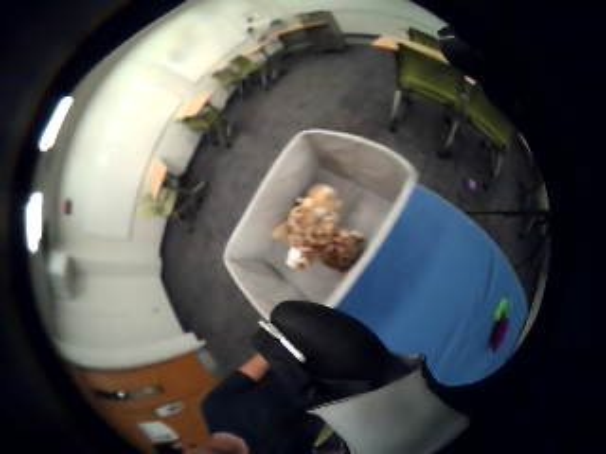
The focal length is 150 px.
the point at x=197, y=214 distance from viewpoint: 215.9 cm.
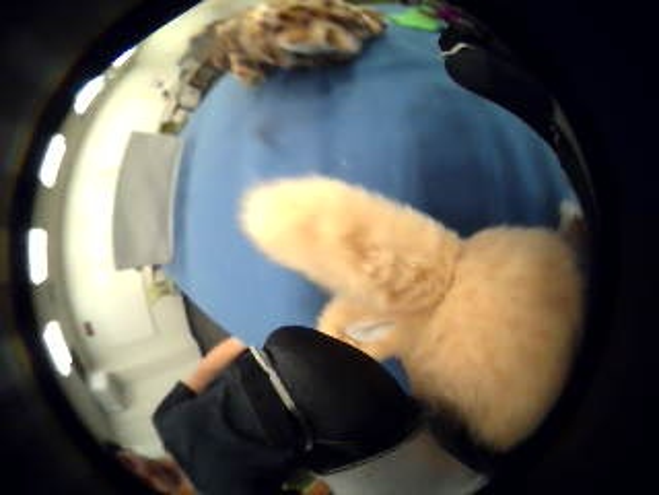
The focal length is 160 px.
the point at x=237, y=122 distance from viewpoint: 15.2 cm.
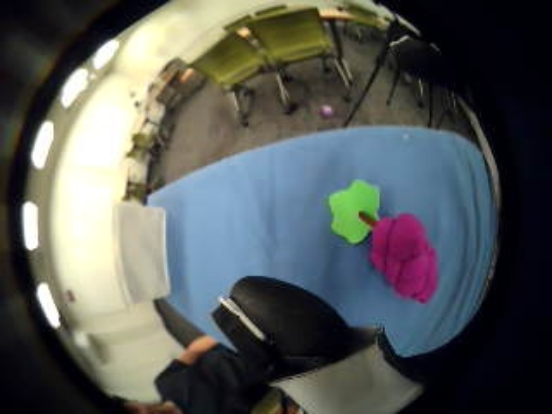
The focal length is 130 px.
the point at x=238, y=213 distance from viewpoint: 25.0 cm.
